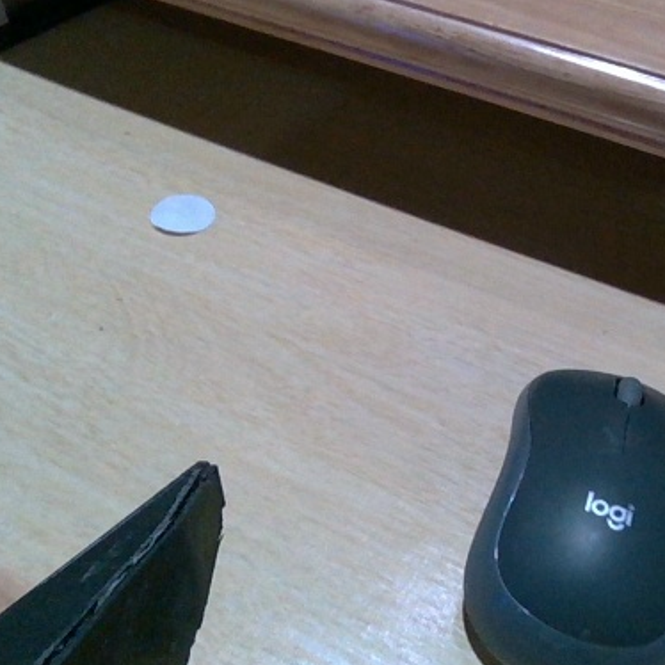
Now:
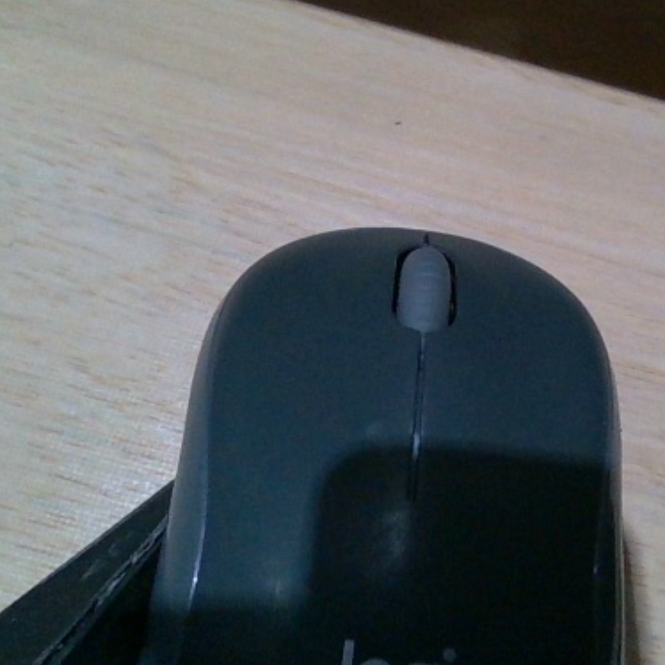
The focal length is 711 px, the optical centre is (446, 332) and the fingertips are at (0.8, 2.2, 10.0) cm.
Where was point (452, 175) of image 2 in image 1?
[632, 361]
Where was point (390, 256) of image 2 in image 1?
[611, 380]
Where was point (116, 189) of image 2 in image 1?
[458, 344]
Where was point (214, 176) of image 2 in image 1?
[507, 345]
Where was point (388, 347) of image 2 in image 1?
[612, 406]
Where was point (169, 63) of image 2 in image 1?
[485, 289]
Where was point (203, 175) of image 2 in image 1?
[501, 343]
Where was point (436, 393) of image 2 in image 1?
[634, 424]
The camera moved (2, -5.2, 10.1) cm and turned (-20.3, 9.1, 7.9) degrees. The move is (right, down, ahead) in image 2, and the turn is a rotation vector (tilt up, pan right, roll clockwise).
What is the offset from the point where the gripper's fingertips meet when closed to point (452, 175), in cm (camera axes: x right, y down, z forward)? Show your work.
In image 1: (632, 361)
Lens distortion: small
Without the rotation = (632, 361) rotated by (20.3, -9.1, -7.9) degrees = (506, 85)
Parallax in y = 85 - 175 = -90 px
Pixels from centre = 85 - 332 = -247 px
Depth = (focal length * move down - pixels from centre * move ahead) / parallax = (711 * (-5.2) - (-247) * 10.1) / (-90) = (-3697.2 - (-2494.7)) / (-90) = -1202.5 / (-90) = 13.4 cm
Right of the camera = (x - centre x) * depth / focal length = (452 - 446) * 13.4 / 711 = 0.1 cm
Down from the camera = (y - centre y) * depth / focal length = (175 - 332) * 13.4 / 711 = -3.0 cm
Offset = (right, down, depth) - fingertips = (0.1, -3.0, 13.4) - (0.8, 2.2, 10.0) = (-0.7, -5.2, 3.4) cm
Between the fingers? no
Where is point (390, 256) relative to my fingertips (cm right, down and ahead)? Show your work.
In image 1: (611, 380)
Lens distortion: small
Without the rotation = (611, 380) rotated by (20.3, -9.1, -7.9) degrees = (486, 108)
Parallax in y = 108 - 256 = -148 px
Pixels from centre = 108 - 332 = -224 px
Depth = (focal length * move down - pixels from centre * move ahead) / parallax = (711 * (-5.2) - (-224) * 10.1) / (-148) = (-3697.2 - (-2262.4)) / (-148) = -1434.8 / (-148) = 9.7 cm
Right of the camera = (x - centre x) * depth / focal length = (390 - 446) * 9.7 / 711 = -0.8 cm
Down from the camera = (y - centre y) * depth / focal length = (256 - 332) * 9.7 / 711 = -1.0 cm
Offset = (right, down, depth) - fingertips = (-0.8, -1.0, 9.7) - (0.8, 2.2, 10.0) = (-1.6, -3.2, -0.3) cm
Between the fingers? no
